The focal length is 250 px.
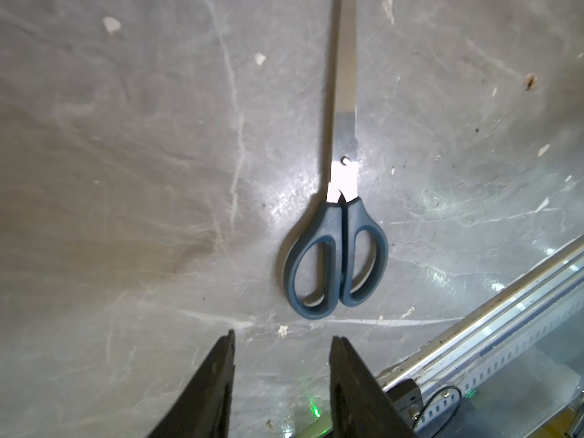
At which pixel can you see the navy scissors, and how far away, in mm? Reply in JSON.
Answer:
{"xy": [338, 243], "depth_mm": 136}

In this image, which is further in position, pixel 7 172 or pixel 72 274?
pixel 72 274

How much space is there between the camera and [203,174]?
0.338ft

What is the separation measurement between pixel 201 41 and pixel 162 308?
11.4cm

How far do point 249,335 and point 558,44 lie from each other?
0.800ft

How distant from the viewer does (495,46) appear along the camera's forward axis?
131 millimetres

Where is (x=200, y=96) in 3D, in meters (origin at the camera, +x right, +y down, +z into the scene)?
(-0.035, -0.044, 0.091)

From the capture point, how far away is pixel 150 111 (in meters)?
0.087

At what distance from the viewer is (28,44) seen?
0.225 ft

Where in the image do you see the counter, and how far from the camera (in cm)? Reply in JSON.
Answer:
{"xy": [79, 190], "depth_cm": 8.8}

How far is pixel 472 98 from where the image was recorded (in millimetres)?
140

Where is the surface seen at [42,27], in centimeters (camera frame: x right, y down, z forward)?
(-7.6, -5.4, 6.8)

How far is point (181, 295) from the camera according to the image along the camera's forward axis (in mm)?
123

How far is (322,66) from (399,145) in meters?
0.060

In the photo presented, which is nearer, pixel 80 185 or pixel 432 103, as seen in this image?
pixel 80 185

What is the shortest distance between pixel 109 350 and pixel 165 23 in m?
0.140

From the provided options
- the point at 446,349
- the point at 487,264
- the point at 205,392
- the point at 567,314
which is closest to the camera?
the point at 205,392

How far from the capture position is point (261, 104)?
0.329 ft

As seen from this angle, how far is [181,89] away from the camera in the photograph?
0.088m
